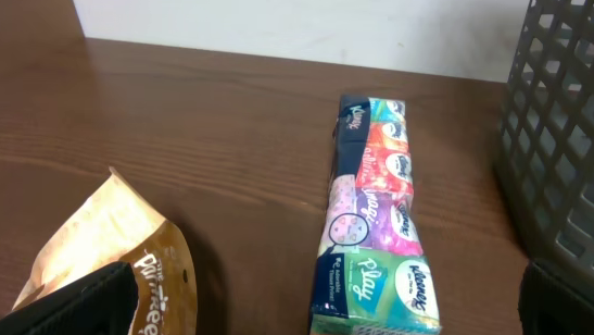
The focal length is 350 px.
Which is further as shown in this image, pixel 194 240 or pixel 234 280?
pixel 194 240

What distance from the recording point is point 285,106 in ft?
1.604

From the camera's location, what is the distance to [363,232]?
233 mm

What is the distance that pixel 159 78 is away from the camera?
54.6 cm

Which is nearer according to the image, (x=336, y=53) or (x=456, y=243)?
(x=456, y=243)

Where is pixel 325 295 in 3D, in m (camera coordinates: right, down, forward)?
(0.016, 0.073, 0.204)

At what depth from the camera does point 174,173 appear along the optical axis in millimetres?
373

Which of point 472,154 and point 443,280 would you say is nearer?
point 443,280

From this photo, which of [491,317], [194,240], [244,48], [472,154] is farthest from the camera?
[244,48]

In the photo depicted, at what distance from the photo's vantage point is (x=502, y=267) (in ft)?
0.951

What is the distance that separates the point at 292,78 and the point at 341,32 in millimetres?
117

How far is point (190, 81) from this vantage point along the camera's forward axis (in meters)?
0.542

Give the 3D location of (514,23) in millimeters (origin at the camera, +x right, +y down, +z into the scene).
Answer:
(326, -216, 514)

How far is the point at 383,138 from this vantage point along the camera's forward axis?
1.044ft

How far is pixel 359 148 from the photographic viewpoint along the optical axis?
0.307 m

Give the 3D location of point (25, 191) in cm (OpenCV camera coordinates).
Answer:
(-26.6, 2.4, 34.7)

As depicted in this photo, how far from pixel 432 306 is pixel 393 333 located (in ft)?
0.090

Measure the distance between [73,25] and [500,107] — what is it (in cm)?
75.0

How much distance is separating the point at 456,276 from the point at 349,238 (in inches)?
4.53

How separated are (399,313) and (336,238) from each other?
0.192 feet

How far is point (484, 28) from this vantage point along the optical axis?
1.730ft

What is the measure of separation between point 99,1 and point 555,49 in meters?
0.700

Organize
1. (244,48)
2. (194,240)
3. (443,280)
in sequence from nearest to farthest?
1. (443,280)
2. (194,240)
3. (244,48)
